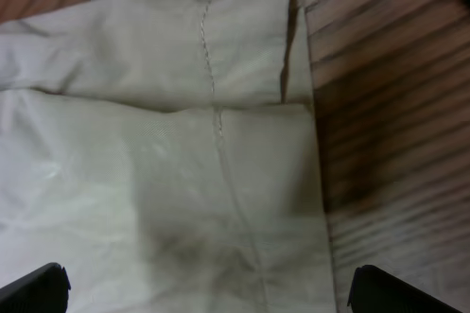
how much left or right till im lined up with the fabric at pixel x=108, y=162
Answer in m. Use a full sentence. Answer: The lateral move that lines the hand up with the fabric at pixel x=108, y=162 is 0.047 meters to the left.
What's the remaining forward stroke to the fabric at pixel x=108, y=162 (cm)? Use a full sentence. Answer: Along where the gripper points, the separation between its tips and the fabric at pixel x=108, y=162 is 5.7 centimeters.
